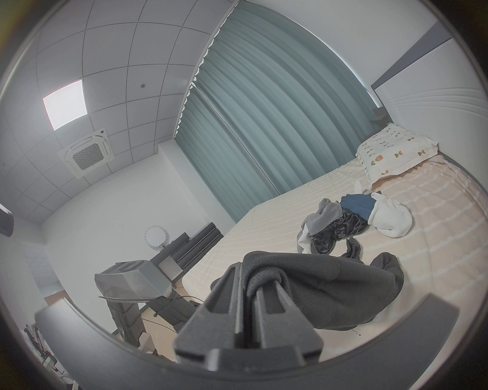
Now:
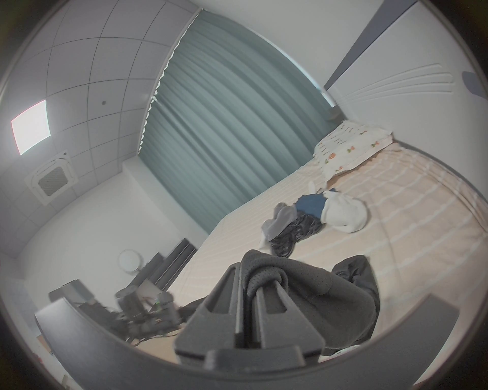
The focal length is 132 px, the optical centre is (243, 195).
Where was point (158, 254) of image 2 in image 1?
[185, 233]
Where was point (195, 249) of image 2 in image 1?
[221, 234]
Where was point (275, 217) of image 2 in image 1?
[320, 212]
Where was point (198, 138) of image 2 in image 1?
[236, 126]
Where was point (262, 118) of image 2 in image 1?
[305, 111]
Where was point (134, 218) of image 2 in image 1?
[165, 198]
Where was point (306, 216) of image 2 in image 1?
[352, 215]
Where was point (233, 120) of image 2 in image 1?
[274, 111]
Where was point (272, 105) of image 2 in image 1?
[316, 98]
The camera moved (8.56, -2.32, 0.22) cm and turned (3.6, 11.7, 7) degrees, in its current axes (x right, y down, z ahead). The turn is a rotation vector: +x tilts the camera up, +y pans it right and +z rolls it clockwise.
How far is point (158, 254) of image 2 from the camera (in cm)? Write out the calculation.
Same point in image 1: (185, 233)
Lens distortion: too large to triangulate
Depth by eye: about 225.8 cm
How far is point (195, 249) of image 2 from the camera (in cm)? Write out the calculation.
Same point in image 1: (221, 234)
Lens distortion: small
Without the rotation = (221, 234) rotated by (-3.6, -11.7, -7) degrees = (197, 250)
Parallax in x = 197 - 195 = 2 px, too small to triangulate
Depth by eye: about 281.7 cm
